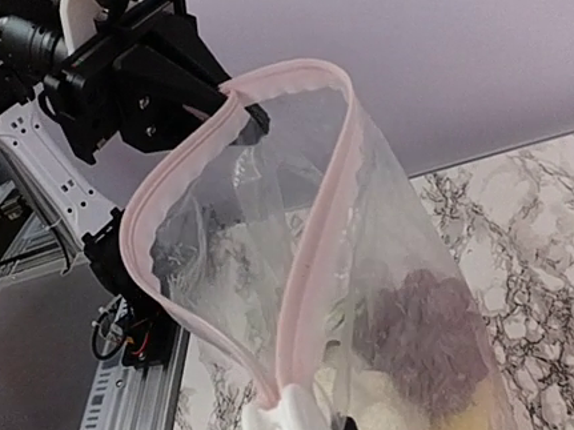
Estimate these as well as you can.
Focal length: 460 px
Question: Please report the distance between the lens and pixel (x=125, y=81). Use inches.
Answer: About 8.6 inches.

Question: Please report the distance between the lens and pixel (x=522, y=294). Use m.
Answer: About 0.422 metres.

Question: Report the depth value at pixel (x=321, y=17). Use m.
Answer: About 0.581 metres.

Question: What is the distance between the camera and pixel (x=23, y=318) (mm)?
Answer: About 715 millimetres.

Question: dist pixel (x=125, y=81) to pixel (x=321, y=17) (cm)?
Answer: About 43.3 centimetres.

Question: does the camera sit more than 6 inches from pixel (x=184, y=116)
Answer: Yes.

